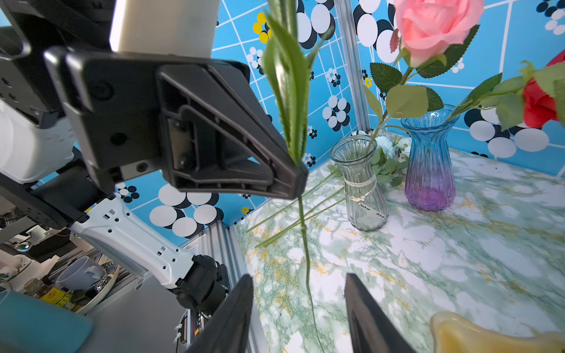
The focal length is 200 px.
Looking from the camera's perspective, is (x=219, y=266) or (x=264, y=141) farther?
(x=219, y=266)

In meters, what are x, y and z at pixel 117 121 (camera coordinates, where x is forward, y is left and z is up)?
(0.093, 0.083, 0.022)

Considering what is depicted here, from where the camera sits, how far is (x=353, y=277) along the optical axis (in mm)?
89

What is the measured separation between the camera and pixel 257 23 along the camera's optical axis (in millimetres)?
596

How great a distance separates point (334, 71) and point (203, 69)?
752 mm

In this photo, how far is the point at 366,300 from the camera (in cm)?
7.5

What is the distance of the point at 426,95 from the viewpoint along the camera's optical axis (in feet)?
0.629

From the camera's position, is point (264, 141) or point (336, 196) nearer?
point (264, 141)

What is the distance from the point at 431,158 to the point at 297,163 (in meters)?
0.437

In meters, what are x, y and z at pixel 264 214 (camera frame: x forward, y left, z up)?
(0.689, 0.100, -0.136)

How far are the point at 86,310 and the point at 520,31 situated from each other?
4.177 ft

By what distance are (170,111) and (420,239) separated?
1.697 feet

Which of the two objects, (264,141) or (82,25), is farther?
(82,25)

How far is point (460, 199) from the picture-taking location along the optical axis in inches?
18.98

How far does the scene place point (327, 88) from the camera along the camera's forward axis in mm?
777

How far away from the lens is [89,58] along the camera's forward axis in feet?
0.256

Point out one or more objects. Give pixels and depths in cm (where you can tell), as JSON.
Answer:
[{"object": "blue-purple vase", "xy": [429, 171], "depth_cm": 43.2}, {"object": "clear glass vase", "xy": [364, 189]}]

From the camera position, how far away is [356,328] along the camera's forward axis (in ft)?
0.256
